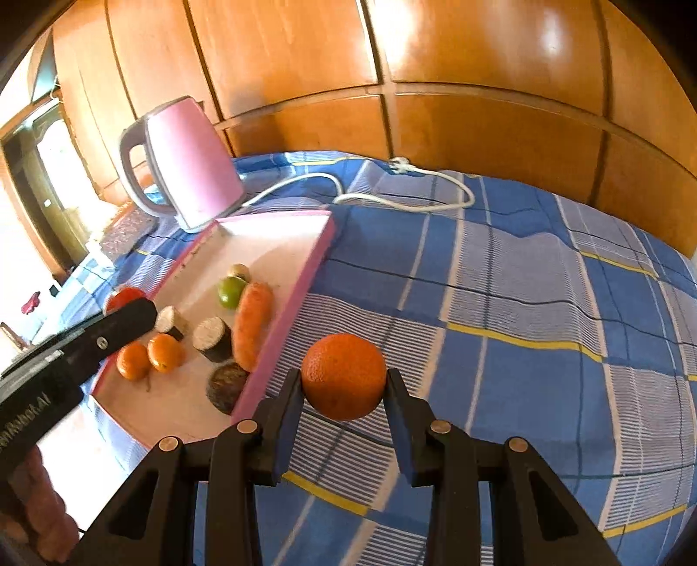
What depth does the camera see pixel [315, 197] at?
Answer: roughly 383 millimeters
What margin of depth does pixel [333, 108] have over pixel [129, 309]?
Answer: roughly 289 millimeters
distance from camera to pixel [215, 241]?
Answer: roughly 354 millimeters
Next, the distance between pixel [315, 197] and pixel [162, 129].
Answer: roughly 284 millimeters
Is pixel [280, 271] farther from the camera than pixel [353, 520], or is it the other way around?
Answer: pixel [280, 271]
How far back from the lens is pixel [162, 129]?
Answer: roughly 279 millimeters
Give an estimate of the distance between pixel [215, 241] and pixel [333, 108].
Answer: roughly 315 millimeters
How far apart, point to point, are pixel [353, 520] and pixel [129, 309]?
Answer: roughly 171 millimeters
